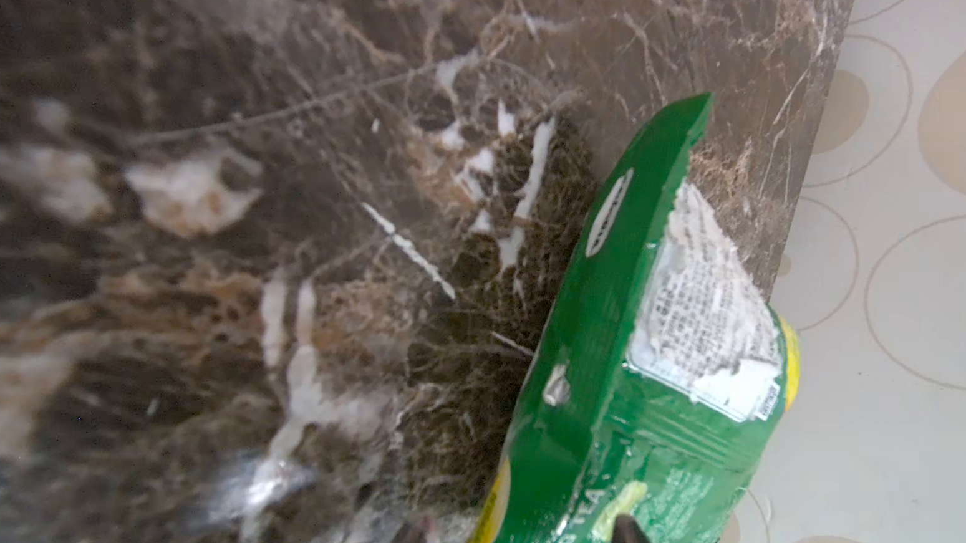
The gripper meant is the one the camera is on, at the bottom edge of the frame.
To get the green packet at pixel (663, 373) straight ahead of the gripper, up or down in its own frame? Up.
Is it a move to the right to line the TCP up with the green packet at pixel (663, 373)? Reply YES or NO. YES.
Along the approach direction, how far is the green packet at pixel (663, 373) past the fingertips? Around 2.4 centimeters.
